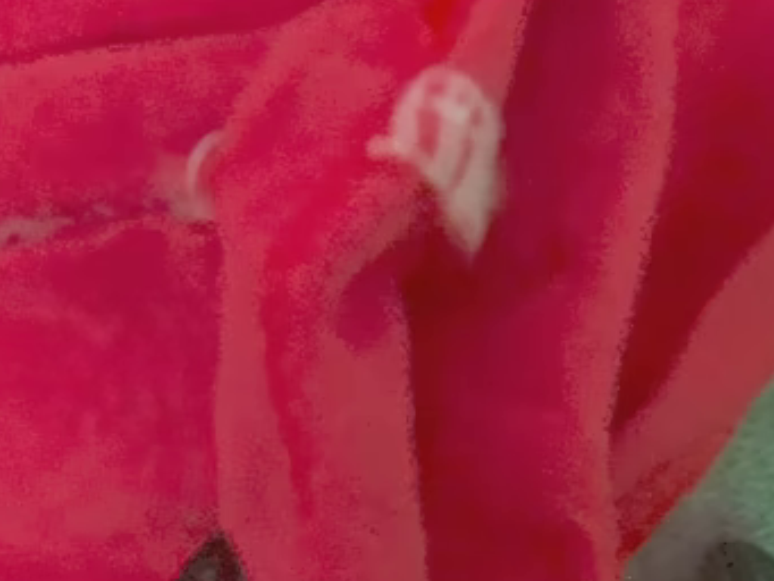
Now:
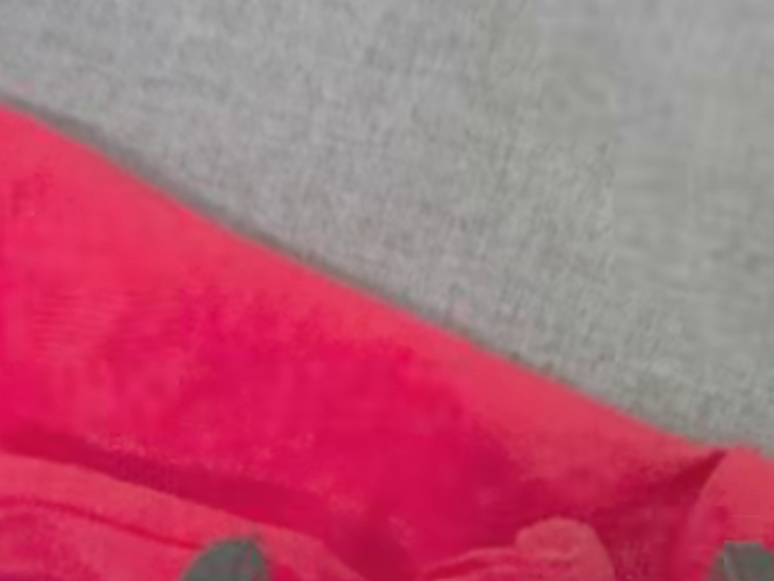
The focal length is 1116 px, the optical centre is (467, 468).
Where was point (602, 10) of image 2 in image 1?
out of view
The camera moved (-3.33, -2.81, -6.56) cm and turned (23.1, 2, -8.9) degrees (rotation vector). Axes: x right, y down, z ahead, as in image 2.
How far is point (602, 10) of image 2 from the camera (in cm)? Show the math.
Match in image 1: out of view, so can't triangulate
Estimated depth ≈ 19.7 cm
